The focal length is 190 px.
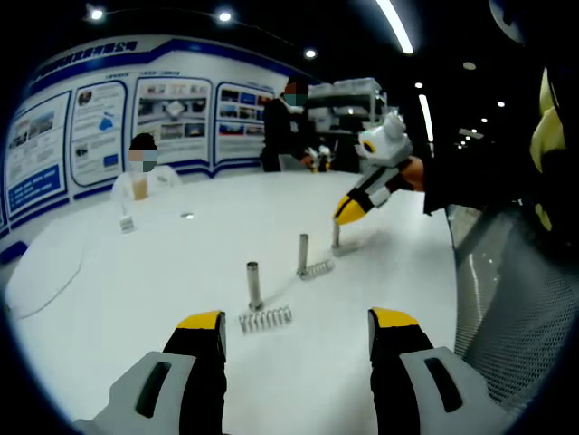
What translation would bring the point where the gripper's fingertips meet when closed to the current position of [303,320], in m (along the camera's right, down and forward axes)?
(0.007, 0.045, 0.068)

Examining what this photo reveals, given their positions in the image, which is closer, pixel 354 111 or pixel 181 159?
pixel 181 159

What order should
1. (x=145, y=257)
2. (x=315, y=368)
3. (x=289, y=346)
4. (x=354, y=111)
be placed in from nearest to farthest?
(x=315, y=368)
(x=289, y=346)
(x=145, y=257)
(x=354, y=111)

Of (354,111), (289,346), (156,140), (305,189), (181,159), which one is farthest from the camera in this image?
(354,111)

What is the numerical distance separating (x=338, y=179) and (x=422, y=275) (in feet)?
3.266

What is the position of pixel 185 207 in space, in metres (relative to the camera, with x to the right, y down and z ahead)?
(-0.336, -0.047, 0.532)

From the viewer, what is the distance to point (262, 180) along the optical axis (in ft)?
3.303

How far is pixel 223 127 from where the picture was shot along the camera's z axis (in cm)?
207.7

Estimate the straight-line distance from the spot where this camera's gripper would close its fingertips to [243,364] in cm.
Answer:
8.0

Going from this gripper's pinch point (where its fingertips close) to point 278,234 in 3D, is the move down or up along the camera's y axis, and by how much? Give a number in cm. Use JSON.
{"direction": "up", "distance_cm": 3.4}

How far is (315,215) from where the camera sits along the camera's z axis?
19.80 inches

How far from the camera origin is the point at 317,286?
23.7 centimetres

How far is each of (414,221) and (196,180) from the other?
2.238 metres

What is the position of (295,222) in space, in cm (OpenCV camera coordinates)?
(0.5, 0.1, 44.7)

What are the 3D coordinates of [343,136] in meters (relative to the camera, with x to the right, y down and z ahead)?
(0.675, -1.159, 2.353)

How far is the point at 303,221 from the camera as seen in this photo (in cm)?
45.4

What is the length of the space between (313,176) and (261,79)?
2.030 m

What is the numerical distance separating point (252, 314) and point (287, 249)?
153mm

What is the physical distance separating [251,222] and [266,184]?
521mm

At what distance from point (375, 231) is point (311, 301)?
27.3cm

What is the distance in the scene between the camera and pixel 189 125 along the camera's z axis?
174.6cm

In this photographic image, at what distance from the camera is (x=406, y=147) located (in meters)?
0.248

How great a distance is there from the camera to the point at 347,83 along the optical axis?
1975 mm

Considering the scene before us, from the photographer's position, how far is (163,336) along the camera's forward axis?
135 mm

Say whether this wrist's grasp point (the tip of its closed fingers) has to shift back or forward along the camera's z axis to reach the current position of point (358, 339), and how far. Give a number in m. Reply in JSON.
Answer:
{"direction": "forward", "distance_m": 0.041}

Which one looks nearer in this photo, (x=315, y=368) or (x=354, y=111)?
(x=315, y=368)
